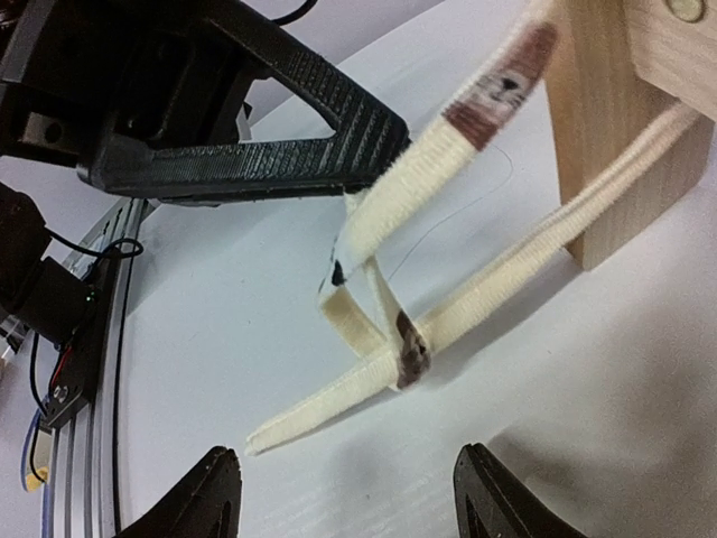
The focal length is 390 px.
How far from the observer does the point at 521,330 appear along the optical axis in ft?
0.401

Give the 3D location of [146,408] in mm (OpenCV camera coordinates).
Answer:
(-124, 84, 202)

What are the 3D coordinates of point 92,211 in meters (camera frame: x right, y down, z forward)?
(-0.352, -0.080, 0.441)

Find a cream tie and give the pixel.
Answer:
(449,123)

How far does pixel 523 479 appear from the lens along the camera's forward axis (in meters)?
0.093

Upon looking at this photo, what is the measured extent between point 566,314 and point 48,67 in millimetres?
171

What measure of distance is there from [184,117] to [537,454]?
142mm

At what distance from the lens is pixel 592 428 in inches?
3.57

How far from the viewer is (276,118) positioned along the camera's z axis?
0.388 meters

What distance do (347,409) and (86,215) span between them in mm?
488

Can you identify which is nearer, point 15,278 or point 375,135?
point 375,135

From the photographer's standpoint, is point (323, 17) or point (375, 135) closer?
point (375, 135)

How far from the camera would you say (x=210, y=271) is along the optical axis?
0.254 meters

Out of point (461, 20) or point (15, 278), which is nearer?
point (15, 278)

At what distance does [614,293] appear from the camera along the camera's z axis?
0.110 metres

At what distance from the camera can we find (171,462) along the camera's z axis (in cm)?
16.5

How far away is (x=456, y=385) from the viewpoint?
0.123 metres

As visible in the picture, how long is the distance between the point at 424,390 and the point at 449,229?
0.074m
